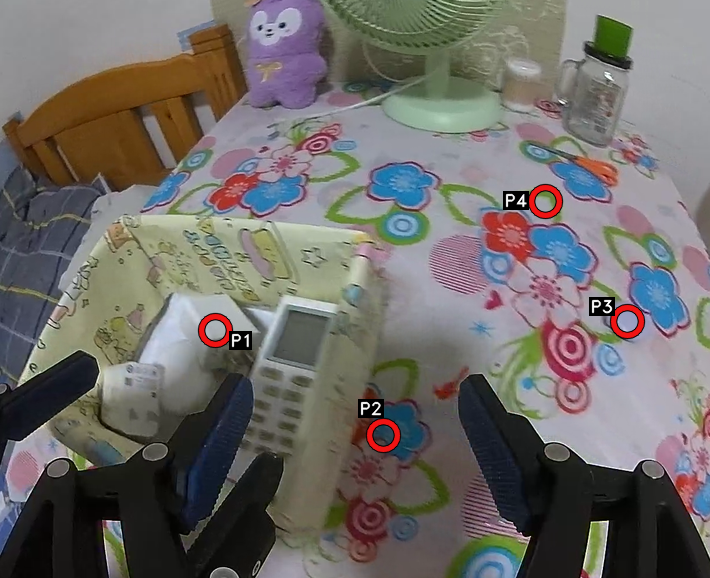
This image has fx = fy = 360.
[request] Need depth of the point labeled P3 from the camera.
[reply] Approximately 23.1 cm
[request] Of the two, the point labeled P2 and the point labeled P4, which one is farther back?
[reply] The point labeled P4
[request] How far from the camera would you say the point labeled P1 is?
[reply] Approximately 20.7 cm
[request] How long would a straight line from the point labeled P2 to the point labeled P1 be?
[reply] Approximately 12.4 cm
